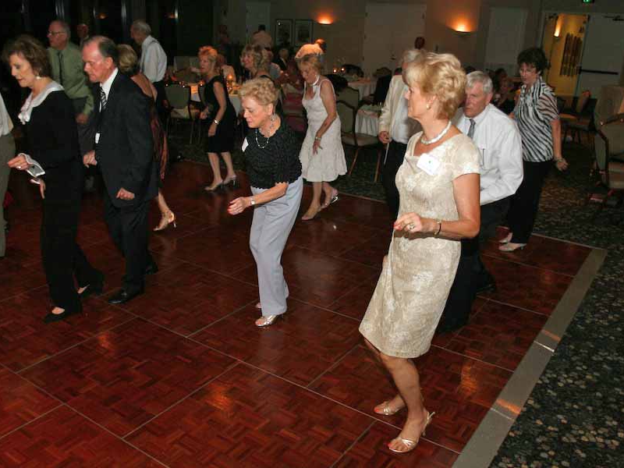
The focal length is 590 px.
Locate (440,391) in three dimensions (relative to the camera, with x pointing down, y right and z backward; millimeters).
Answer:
(817, 664, -3061)

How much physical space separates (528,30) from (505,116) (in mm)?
12600

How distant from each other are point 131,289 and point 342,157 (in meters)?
2.56

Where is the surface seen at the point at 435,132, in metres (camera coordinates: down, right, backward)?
(-0.36, 0.44, -2.11)

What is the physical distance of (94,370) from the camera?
3103mm

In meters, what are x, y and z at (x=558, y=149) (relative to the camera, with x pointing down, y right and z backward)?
(-0.68, 1.98, -4.77)

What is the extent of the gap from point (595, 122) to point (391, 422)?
6298 millimetres

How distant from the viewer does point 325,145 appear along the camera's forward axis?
217 inches

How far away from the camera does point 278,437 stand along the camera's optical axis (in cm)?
266

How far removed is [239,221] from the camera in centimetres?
554

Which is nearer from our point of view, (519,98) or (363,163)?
(519,98)

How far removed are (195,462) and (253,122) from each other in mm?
1669

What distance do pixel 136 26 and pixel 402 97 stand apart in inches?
163

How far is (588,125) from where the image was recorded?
963cm

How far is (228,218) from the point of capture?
5626 millimetres

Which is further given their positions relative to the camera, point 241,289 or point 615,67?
point 615,67

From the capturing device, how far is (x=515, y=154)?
3358mm

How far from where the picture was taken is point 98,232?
5.09 meters

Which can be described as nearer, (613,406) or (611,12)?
(613,406)

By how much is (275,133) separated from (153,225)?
254 cm

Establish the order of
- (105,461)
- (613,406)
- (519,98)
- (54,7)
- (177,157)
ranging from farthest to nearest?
1. (54,7)
2. (177,157)
3. (519,98)
4. (613,406)
5. (105,461)

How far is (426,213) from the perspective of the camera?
2.17 meters

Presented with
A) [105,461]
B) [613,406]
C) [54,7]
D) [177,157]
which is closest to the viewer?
[105,461]
